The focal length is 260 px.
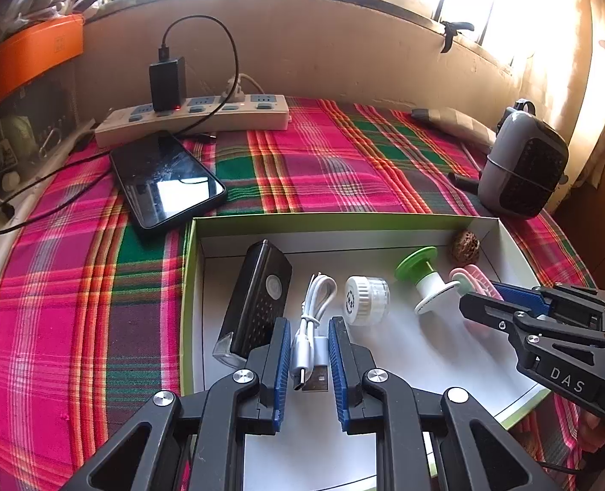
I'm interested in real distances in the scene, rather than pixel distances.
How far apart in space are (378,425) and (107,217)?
0.232 m

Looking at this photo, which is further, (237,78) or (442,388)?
(237,78)

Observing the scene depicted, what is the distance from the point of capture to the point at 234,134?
27.8cm

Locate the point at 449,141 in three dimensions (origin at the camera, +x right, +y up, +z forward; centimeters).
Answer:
(26.4, 19.3, 39.6)

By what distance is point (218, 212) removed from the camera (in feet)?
0.634

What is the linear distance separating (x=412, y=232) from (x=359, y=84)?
1.298ft

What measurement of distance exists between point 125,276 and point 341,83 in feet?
1.539

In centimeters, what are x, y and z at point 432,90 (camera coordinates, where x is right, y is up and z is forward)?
(27.9, 34.4, 44.9)

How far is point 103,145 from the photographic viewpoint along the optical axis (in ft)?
0.812

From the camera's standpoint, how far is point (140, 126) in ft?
0.818

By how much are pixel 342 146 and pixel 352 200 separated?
105 millimetres

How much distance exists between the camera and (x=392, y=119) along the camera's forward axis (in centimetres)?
40.9

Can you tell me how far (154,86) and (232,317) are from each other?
0.296 metres

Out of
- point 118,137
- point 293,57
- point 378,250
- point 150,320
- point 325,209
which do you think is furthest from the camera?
point 293,57

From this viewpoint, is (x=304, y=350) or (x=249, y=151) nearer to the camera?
(x=304, y=350)

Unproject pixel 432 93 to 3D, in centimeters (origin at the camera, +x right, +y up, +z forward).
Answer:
(28.0, 33.8, 45.4)

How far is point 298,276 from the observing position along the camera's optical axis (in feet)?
0.533

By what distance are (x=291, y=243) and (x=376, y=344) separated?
81 millimetres

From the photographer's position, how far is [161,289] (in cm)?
14.4

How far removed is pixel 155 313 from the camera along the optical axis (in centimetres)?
13.4

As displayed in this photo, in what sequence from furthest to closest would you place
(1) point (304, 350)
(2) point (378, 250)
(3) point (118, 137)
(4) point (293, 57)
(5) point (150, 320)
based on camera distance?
1. (4) point (293, 57)
2. (3) point (118, 137)
3. (2) point (378, 250)
4. (5) point (150, 320)
5. (1) point (304, 350)

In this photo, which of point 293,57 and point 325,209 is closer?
point 325,209

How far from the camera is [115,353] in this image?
0.113 metres
